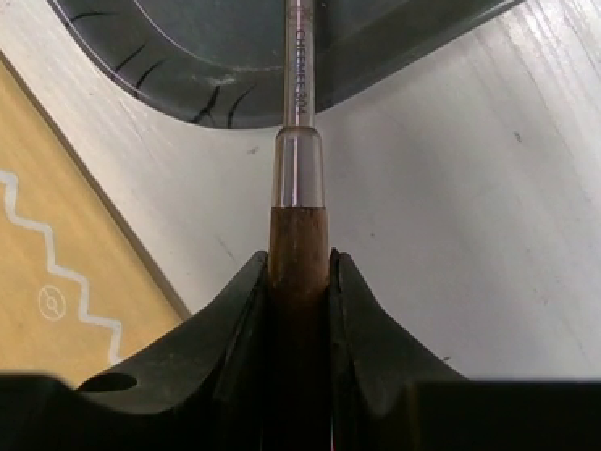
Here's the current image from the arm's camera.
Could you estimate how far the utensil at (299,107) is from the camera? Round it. It's roughly 12 centimetres from the lens.
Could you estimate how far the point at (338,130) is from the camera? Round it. It's roughly 16 centimetres from the lens.
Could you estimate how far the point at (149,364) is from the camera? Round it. It's roughly 8 centimetres from the lens.
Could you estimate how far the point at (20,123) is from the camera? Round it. It's roughly 17 centimetres from the lens.
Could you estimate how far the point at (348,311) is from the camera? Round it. It's roughly 11 centimetres from the lens.
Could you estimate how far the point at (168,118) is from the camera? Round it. It's roughly 17 centimetres from the lens.
